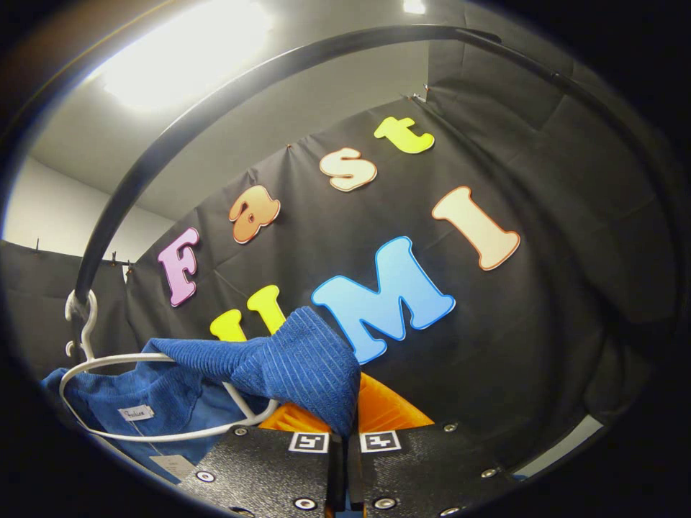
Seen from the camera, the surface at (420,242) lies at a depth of 63.5 centimetres.
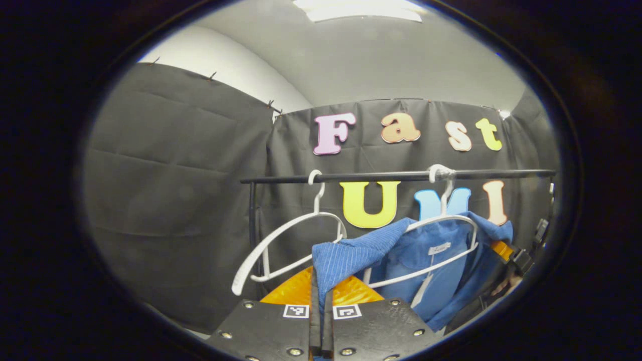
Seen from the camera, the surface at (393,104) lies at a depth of 89.7 centimetres.
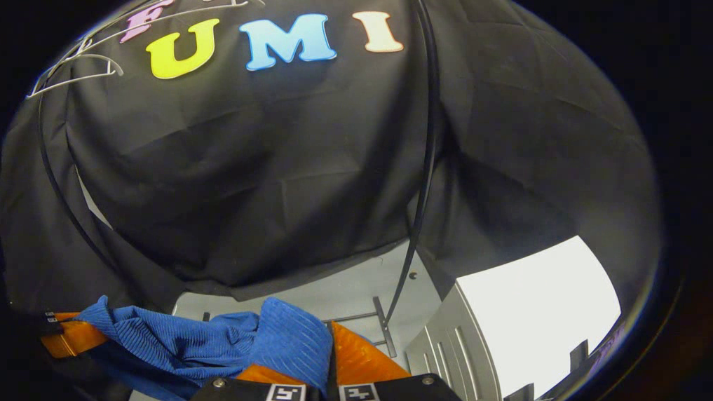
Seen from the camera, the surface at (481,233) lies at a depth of 85.7 centimetres.
